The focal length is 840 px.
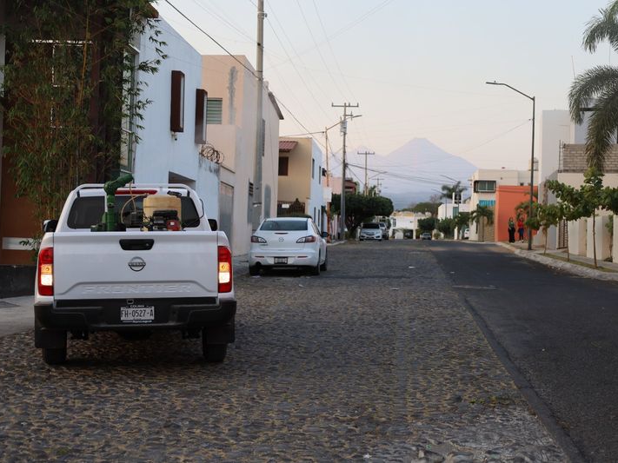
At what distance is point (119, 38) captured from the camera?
602 inches

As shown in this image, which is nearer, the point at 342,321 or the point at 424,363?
the point at 424,363

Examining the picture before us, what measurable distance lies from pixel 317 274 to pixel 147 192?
12.4 meters

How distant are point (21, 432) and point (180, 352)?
3.73 m

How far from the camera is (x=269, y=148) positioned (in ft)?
152

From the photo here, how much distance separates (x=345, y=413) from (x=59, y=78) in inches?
417

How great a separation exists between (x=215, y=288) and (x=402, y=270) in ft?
56.3

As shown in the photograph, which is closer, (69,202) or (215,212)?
(69,202)

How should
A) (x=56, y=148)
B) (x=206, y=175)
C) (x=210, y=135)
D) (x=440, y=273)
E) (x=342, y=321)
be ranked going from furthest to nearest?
(x=210, y=135) > (x=206, y=175) > (x=440, y=273) > (x=56, y=148) > (x=342, y=321)

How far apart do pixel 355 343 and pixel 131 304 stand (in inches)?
135

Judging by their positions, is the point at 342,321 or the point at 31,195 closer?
the point at 342,321

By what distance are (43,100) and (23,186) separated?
1.63 metres

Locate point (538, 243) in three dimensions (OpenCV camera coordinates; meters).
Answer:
(15.56, 0.82, 57.06)

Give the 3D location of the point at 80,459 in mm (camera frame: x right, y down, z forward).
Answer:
(-1424, 1424, 5229)

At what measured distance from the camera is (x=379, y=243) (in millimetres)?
53954

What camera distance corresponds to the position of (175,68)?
83.1 feet

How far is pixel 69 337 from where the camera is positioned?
34.2ft

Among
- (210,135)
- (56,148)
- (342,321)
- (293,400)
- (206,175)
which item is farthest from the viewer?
(210,135)

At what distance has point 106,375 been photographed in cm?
806

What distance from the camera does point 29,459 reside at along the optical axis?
206 inches

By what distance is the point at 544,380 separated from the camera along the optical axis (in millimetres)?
8180

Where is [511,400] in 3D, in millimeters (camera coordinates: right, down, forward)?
(1720, 1440, 7147)

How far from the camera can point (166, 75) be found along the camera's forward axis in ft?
79.8
